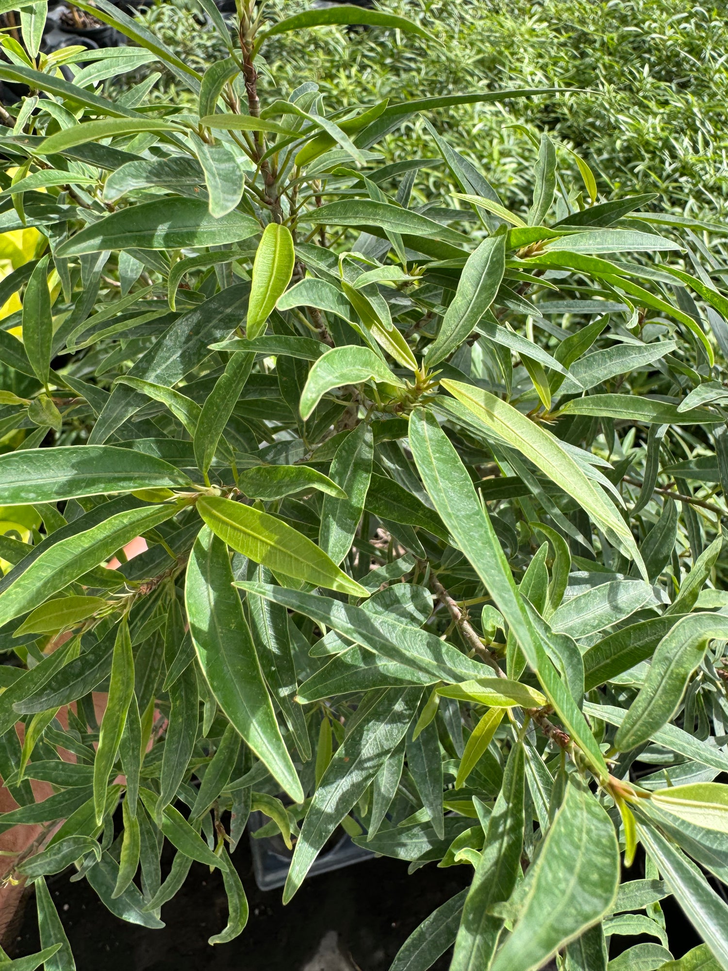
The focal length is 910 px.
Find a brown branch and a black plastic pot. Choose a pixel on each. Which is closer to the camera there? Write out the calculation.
Brown branch: pixel (493, 661), depth ≈ 34.6 cm
Black plastic pot: pixel (281, 855), depth ≈ 70.1 cm
Comparison: 34.6 < 70.1
Closer to the camera: brown branch
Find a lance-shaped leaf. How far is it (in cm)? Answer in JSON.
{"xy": [491, 563], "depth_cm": 25.8}
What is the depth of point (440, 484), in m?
0.286
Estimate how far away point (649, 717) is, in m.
0.284
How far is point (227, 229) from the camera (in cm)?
31.4
